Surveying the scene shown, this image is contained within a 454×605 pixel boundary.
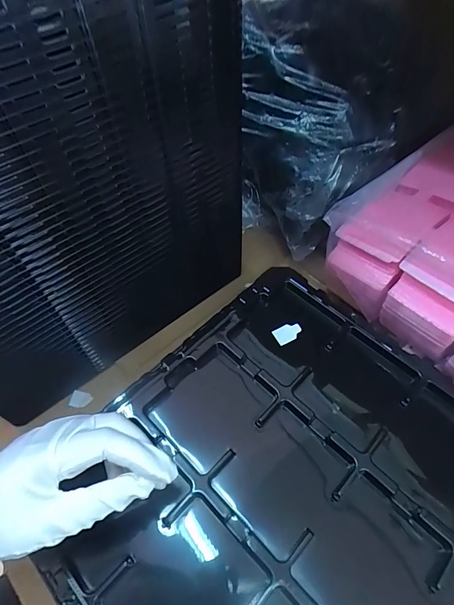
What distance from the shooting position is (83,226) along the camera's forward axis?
299mm

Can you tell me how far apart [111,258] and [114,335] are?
110 millimetres

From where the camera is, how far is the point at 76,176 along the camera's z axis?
0.269 meters

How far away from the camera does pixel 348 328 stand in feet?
1.230

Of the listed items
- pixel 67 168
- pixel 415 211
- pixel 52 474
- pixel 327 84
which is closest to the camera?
pixel 52 474

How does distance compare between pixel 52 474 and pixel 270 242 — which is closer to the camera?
pixel 52 474

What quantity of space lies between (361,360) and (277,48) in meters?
0.460

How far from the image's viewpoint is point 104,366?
17.11 inches

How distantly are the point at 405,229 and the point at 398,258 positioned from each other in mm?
34

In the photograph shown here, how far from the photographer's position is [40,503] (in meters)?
0.220

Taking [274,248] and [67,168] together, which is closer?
[67,168]

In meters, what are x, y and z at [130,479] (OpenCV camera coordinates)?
(-0.063, 0.116, 0.243)

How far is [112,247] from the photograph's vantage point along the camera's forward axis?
0.336 meters

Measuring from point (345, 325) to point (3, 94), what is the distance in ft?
1.073

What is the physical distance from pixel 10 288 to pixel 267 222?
36.8 cm

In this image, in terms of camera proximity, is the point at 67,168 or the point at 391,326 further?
the point at 391,326

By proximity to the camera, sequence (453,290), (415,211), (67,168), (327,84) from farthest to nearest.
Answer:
(327,84) > (415,211) > (453,290) > (67,168)

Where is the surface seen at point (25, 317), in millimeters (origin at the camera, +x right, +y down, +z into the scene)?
(-173, 13, 321)

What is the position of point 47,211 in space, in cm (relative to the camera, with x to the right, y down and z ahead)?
(-13.0, -6.6, 27.0)

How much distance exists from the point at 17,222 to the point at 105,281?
0.342ft

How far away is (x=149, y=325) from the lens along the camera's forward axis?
450 millimetres

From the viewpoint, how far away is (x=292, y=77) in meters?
0.447

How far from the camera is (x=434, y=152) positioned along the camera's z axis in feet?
1.461
